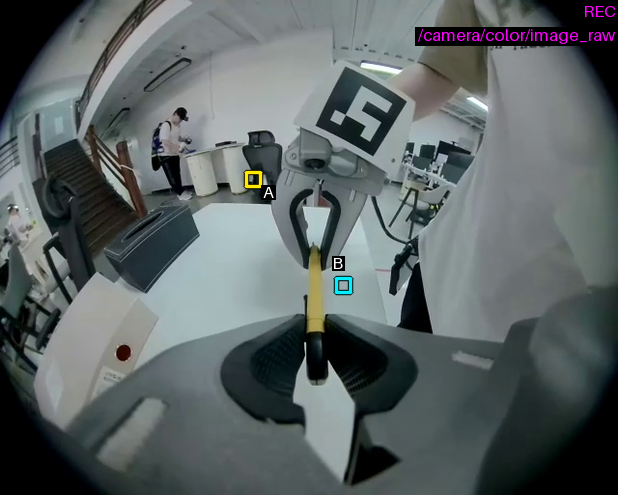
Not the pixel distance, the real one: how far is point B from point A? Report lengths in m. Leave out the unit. 1.96
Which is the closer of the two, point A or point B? point B
